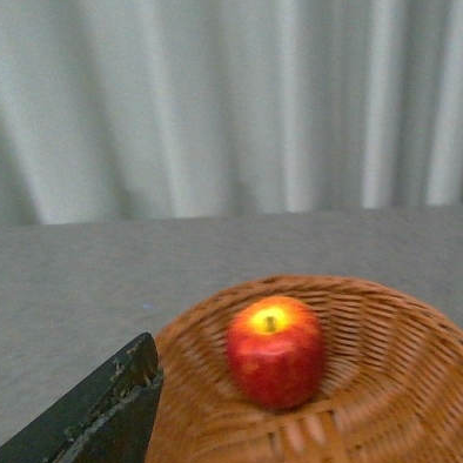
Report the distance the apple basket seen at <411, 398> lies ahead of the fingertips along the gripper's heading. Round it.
15 centimetres
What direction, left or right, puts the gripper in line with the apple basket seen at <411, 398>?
right
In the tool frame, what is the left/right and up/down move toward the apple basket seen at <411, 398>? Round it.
7 centimetres to the right, 19 centimetres down
